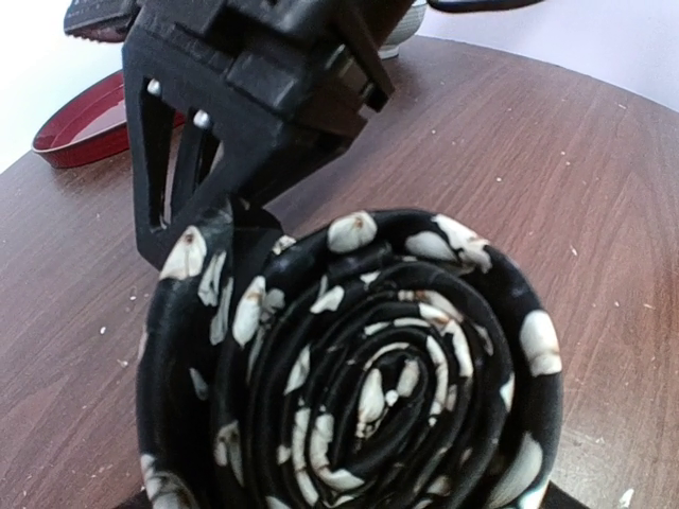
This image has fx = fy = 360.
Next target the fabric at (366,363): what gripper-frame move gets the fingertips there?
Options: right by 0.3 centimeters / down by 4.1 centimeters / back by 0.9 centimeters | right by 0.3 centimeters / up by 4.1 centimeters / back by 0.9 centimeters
right by 0.3 centimeters / up by 4.1 centimeters / back by 0.9 centimeters
